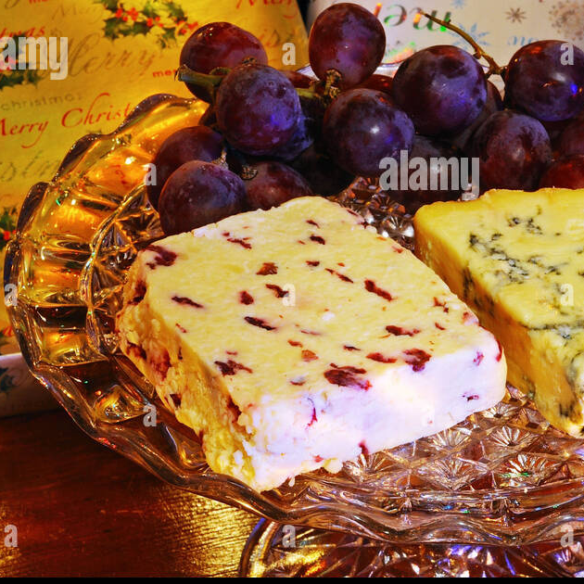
In camera coordinates, the bunch of red grapes has a depth of 39.6 centimeters.
Between pixel (x=560, y=134) and the cheese wedge with cranberries near (x=301, y=342), the greater distance from the camera belongs to pixel (x=560, y=134).
Out of the glass cake stand and pixel (x=555, y=158), the one further from the camera is pixel (x=555, y=158).
